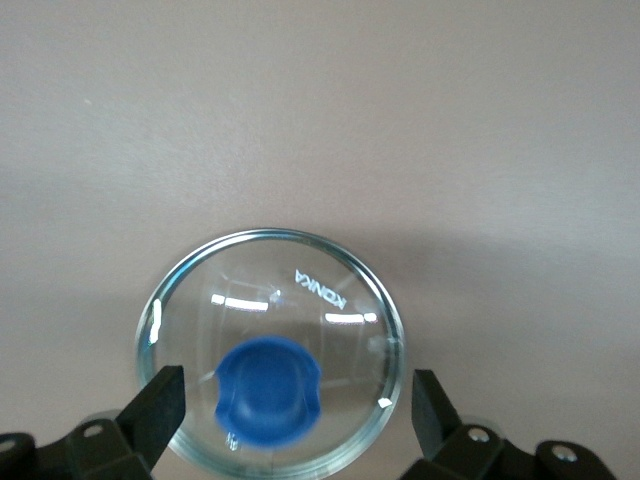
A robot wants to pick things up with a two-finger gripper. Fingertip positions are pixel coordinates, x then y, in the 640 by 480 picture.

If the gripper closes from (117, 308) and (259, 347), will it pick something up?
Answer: No

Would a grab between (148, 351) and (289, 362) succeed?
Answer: No

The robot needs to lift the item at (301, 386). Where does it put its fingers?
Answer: [[201, 366], [338, 382]]

